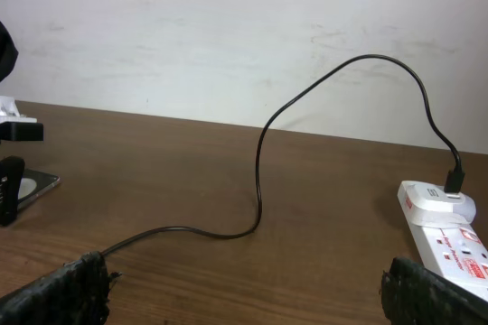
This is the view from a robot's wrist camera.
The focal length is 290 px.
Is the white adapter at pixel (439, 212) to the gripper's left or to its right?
For the white adapter at pixel (439, 212), it's right.
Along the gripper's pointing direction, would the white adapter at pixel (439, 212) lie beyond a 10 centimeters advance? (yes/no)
yes
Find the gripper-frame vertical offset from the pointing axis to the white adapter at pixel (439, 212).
Go 11.4 centimeters down.
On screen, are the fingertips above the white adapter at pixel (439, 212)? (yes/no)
No.
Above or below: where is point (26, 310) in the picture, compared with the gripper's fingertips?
Point (26, 310) appears below the gripper's fingertips in the picture.
